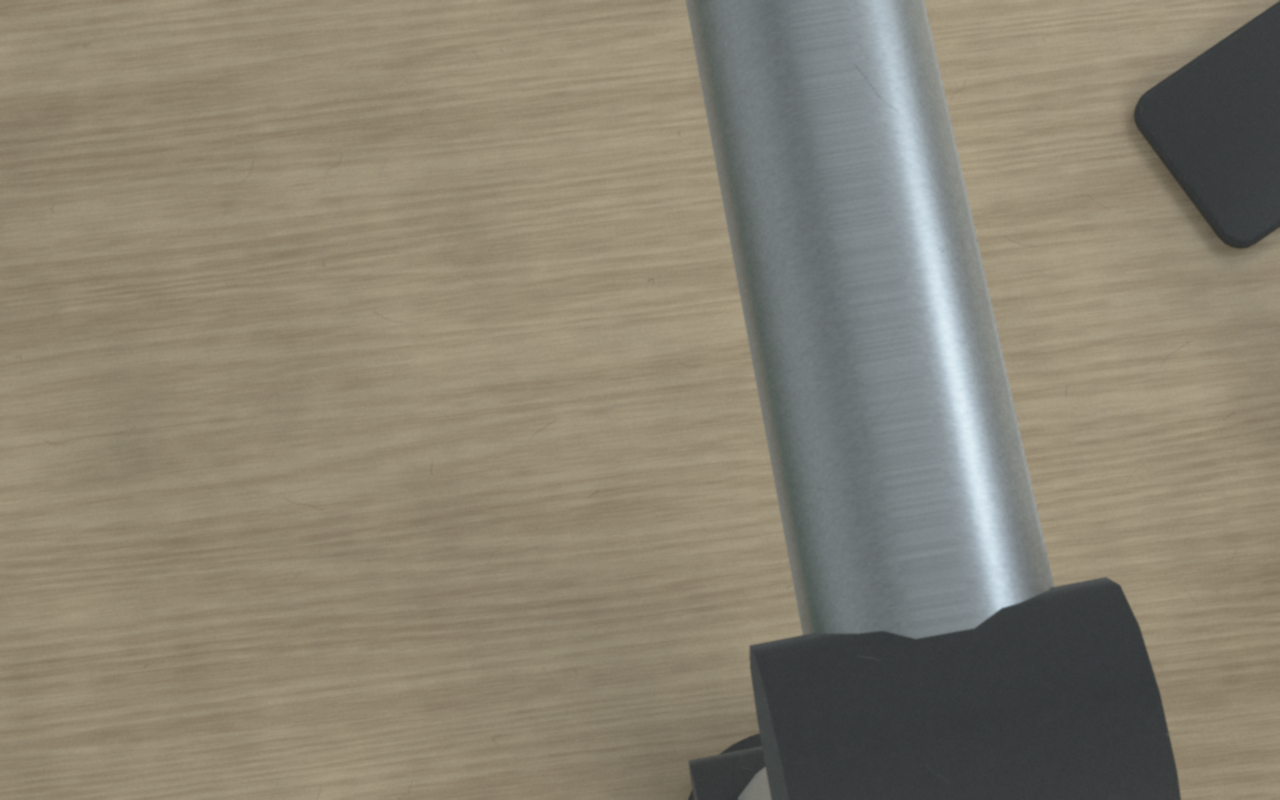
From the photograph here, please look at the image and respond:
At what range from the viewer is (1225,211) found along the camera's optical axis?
1.227 m

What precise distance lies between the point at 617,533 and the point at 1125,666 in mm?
687

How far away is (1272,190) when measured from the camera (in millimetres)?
1228

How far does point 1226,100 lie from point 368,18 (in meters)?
0.328

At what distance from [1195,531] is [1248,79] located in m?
0.174

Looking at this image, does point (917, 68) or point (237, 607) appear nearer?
point (917, 68)

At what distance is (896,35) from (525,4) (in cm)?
66.4

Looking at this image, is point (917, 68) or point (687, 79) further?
point (687, 79)

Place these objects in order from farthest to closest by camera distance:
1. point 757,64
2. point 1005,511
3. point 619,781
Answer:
point 619,781, point 757,64, point 1005,511

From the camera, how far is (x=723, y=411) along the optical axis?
1.222 meters

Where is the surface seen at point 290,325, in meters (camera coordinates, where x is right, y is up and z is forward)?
(-0.132, 0.028, 1.228)

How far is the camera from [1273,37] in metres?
1.239

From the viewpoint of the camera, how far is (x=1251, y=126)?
1.232m

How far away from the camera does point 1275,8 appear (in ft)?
4.071

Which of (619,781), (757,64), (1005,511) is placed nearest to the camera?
(1005,511)

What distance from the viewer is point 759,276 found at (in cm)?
58.6

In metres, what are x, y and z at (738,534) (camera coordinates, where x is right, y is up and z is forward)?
(0.037, -0.050, 1.214)

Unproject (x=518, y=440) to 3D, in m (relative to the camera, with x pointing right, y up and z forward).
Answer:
(-0.045, -0.015, 1.220)

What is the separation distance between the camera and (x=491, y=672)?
1.205 meters

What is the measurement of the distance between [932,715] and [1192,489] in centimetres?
70.4

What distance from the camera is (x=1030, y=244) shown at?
1.233 metres
